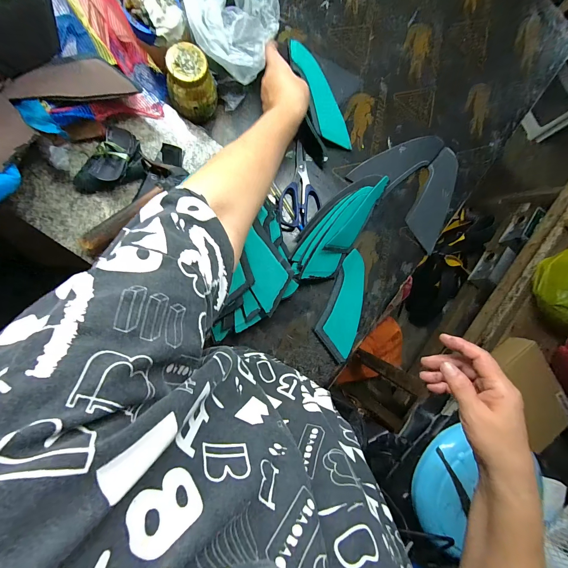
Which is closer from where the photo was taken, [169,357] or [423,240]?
[169,357]

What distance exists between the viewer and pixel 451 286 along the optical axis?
1213 mm

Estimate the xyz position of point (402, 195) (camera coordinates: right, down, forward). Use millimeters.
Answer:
(226, -167, 527)

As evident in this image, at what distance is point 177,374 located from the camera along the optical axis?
185mm

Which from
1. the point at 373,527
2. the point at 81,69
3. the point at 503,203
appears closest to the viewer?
the point at 373,527

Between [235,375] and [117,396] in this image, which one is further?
[235,375]

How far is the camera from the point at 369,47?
0.528 metres

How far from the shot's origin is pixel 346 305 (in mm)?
488

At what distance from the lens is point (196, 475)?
0.162 m

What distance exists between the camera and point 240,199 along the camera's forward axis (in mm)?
281

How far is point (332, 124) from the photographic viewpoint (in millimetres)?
492

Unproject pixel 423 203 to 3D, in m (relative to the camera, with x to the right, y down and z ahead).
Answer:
(0.263, -0.153, 0.524)

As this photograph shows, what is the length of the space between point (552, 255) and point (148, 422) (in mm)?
1184

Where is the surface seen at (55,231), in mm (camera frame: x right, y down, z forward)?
(-339, -78, 411)

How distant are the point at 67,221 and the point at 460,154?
2.312 feet

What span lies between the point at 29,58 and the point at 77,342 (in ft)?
1.421

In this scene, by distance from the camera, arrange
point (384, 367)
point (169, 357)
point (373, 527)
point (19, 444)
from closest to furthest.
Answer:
point (19, 444), point (169, 357), point (373, 527), point (384, 367)

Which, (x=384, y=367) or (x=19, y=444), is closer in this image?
(x=19, y=444)

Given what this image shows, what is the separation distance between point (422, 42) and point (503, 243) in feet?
2.945

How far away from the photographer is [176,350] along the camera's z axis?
0.166 metres

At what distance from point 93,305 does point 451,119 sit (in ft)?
2.217

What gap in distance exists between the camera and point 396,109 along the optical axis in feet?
1.727

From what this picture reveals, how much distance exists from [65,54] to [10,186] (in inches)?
7.75
